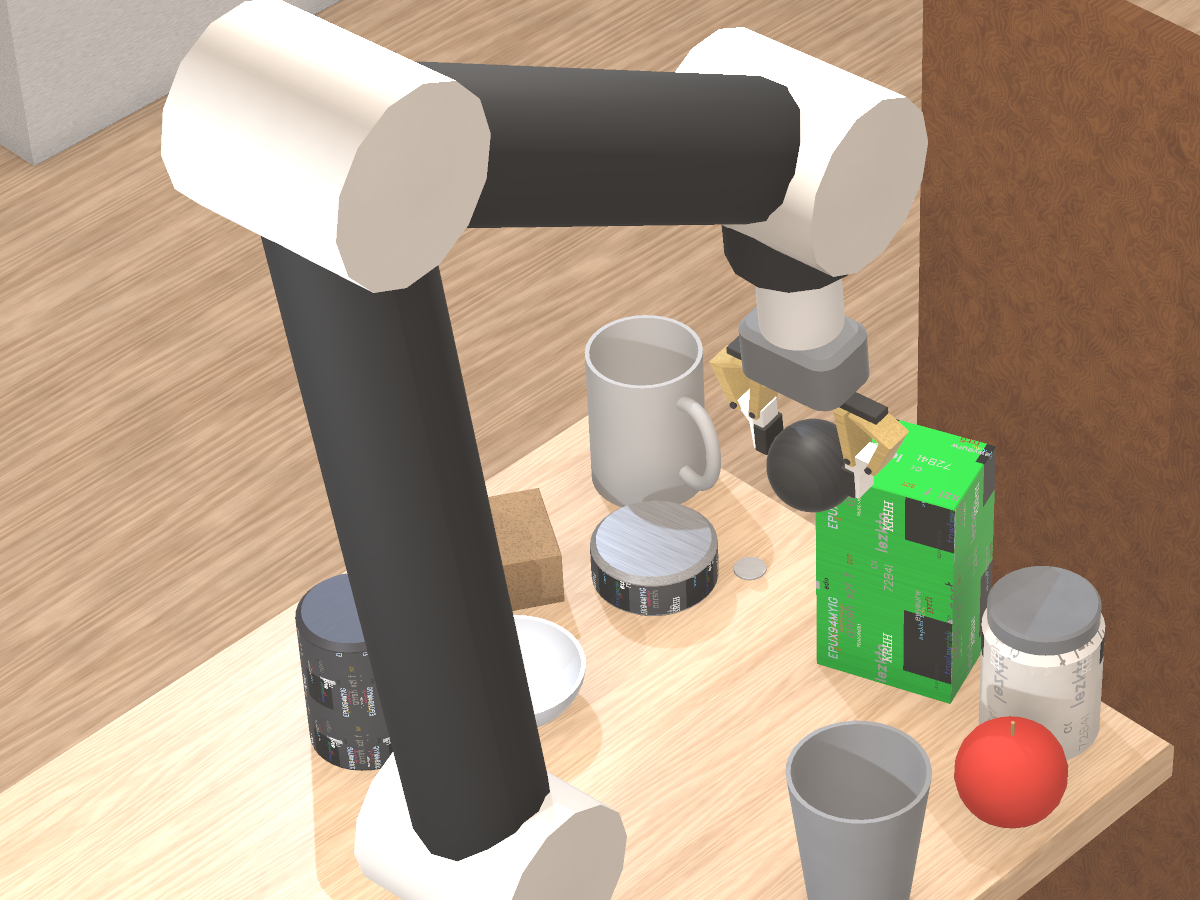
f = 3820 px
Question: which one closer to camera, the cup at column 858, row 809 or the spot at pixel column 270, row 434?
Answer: Depth-wise, of the cup at column 858, row 809 and the spot at pixel column 270, row 434, the nearer is the cup at column 858, row 809.

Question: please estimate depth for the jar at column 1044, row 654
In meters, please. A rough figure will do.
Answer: The jar at column 1044, row 654 lies at roughly 2.3 m from the camera.

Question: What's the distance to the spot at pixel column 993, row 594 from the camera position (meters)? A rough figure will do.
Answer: The image puts the spot at pixel column 993, row 594 at a depth of 2.4 m.

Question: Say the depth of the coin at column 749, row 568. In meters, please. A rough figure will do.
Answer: Along the camera's viewing axis, the coin at column 749, row 568 is 2.6 m out.

